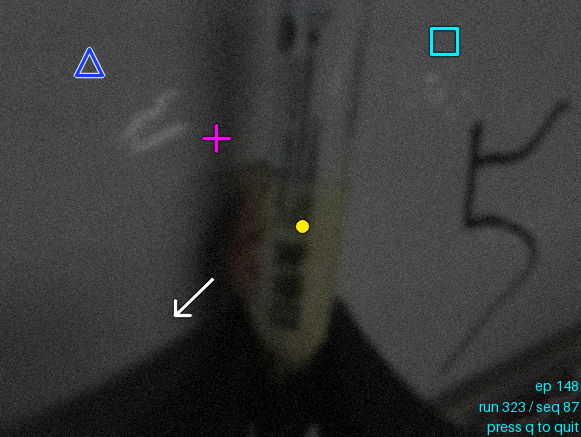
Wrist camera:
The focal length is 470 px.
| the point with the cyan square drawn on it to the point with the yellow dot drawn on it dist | 7.2 centimetres |
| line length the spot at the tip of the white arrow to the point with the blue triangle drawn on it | 5.8 centimetres |
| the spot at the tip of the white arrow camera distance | 11.0 centimetres |
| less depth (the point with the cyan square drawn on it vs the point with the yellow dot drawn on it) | The point with the yellow dot drawn on it |
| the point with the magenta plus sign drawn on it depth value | 9.8 centimetres |
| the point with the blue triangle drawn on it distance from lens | 8.1 centimetres |
